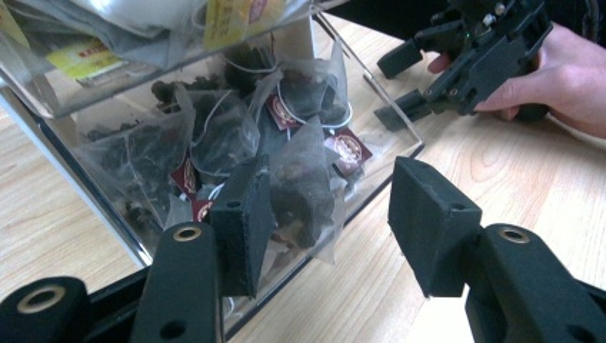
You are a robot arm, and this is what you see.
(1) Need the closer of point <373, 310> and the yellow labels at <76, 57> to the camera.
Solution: the yellow labels at <76, 57>
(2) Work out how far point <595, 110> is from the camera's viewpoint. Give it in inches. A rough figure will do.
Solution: about 9 inches
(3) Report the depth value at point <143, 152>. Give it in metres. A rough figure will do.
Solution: about 0.13 metres
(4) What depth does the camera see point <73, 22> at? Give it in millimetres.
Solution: about 83 millimetres
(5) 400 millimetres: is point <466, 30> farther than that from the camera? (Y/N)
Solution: N
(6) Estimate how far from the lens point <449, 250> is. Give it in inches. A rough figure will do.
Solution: about 3 inches
